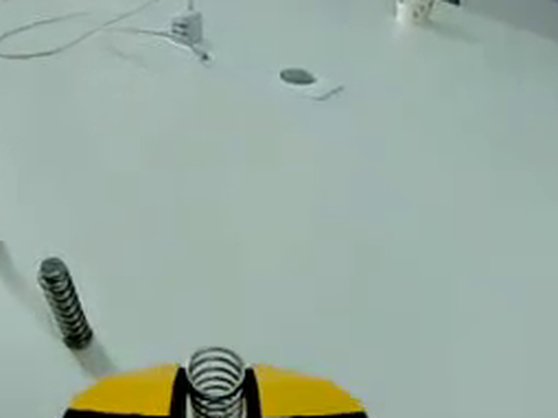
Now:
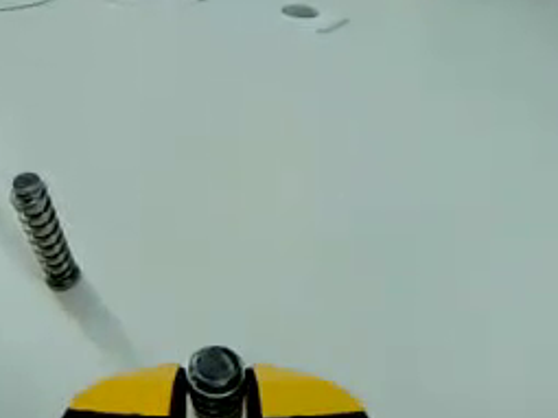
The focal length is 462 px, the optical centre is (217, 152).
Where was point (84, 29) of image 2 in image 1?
[93, 86]
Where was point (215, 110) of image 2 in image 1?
[214, 182]
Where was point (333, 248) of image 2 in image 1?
[312, 319]
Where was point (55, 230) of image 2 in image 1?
[74, 303]
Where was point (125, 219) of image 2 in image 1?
[132, 286]
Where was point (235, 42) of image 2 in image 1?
[235, 109]
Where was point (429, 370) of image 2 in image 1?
out of view
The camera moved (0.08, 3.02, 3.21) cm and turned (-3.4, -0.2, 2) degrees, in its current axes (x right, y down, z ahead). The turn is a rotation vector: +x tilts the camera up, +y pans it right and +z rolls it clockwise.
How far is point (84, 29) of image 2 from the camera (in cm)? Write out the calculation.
In image 1: (93, 86)
Lens distortion: too large to triangulate
Depth ≈ 43.9 cm
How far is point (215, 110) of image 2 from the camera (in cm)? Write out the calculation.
In image 1: (214, 182)
Lens distortion: small
Without the rotation = (214, 182) rotated by (3.4, 0.2, -2) degrees = (216, 155)
Shift in y = 155 − 110 = 45 px
Pixels from centre = 155 − 152 = 3 px
Depth = (focal length × move down − pixels from centre × move ahead) ÷ shift = (462 × 3.02 − 3 × 3.21) ÷ 45 = (1395.24 − 9.63) ÷ 45 = 1385.61 ÷ 45 = 30.8 cm
